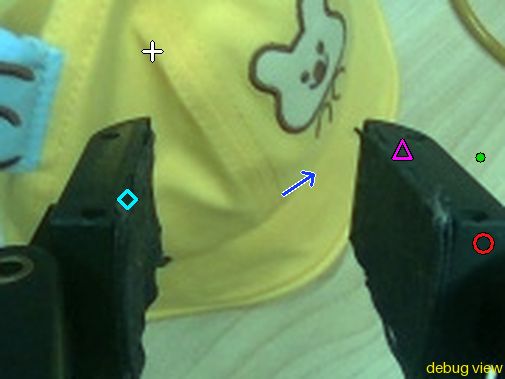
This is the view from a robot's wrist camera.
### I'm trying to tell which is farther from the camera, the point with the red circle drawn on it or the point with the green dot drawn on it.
point with the green dot drawn on it

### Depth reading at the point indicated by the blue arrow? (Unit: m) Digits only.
0.241

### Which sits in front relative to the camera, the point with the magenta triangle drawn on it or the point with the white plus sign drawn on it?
point with the magenta triangle drawn on it

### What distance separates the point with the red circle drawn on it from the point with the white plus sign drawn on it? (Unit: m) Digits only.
0.129

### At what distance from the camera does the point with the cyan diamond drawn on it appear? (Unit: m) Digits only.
0.084

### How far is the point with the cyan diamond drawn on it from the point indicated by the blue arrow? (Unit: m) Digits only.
0.163

